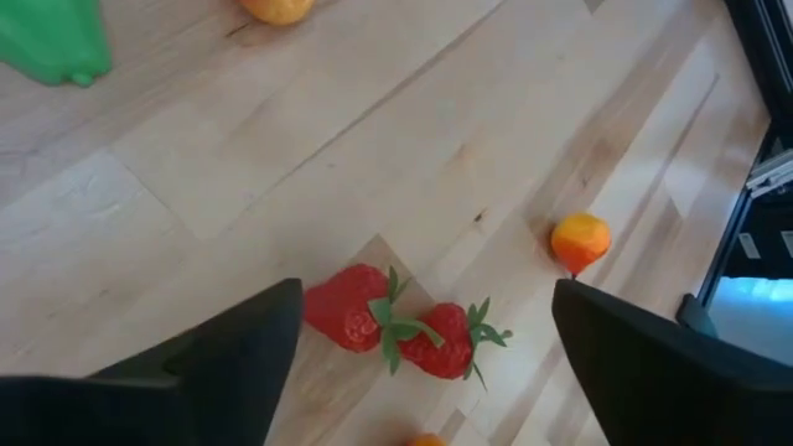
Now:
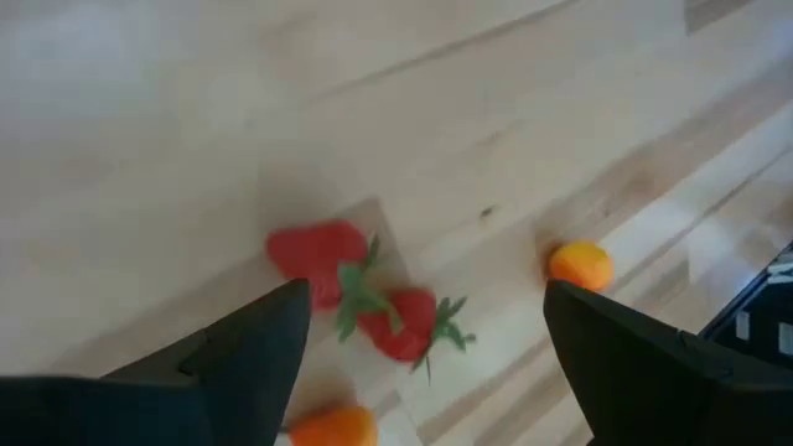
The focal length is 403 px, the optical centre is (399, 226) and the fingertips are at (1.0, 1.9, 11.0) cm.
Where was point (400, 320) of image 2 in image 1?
[438, 336]
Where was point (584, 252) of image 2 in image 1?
[578, 223]
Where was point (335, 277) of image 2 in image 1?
[368, 315]
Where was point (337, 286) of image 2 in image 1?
[373, 323]
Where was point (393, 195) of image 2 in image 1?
[394, 227]
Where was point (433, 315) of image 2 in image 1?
[465, 323]
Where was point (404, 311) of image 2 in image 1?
[438, 328]
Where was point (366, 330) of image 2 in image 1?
[410, 357]
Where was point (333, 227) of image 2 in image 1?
[351, 272]
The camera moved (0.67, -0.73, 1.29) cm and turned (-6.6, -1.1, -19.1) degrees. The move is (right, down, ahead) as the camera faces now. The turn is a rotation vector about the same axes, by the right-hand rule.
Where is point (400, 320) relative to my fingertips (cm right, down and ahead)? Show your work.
Same point in image 1: (438, 336)
Lens distortion: small
Without the rotation = (438, 336) rotated by (6.6, 1.1, 19.1) degrees = (415, 296)
Parallax in y = 296 - 320 = -24 px
Pixels from centre = 296 - 226 = 70 px
Depth = (focal length * move down - pixels from centre * move ahead) / parallax = (403 * (-0.73) - 70 * 1.29) / (-24) = (-294.19 - 90.3) / (-24) = -384.49 / (-24) = 16.0 cm
Right of the camera = (x - centre x) * depth / focal length = (400 - 399) * 16.0 / 403 = 0.0 cm
Down from the camera = (y - centre y) * depth / focal length = (320 - 226) * 16.0 / 403 = 3.7 cm
Offset = (right, down, depth) - fingertips = (0.0, 3.7, 16.0) - (1.0, 1.9, 11.0) = (-1.0, 1.8, 5.0) cm
Between the fingers? no
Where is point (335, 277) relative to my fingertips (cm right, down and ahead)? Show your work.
Same point in image 1: (368, 315)
Lens distortion: small
Without the rotation = (368, 315) rotated by (6.6, 1.1, 19.1) degrees = (357, 255)
Parallax in x = 357 - 335 = 22 px
Pixels from centre = 357 - 399 = -42 px
Depth = (focal length * move right - pixels from centre * move ahead) / parallax = (403 * 0.67 - (-42) * 1.29) / 22 = (270.01 - (-54.18)) / 22 = 324.19 / 22 = 14.7 cm
Right of the camera = (x - centre x) * depth / focal length = (335 - 399) * 14.7 / 403 = -2.3 cm
Down from the camera = (y - centre y) * depth / focal length = (277 - 226) * 14.7 / 403 = 1.9 cm
Offset = (right, down, depth) - fingertips = (-2.3, 1.9, 14.7) - (1.0, 1.9, 11.0) = (-3.3, 0.0, 3.7) cm
Between the fingers? no
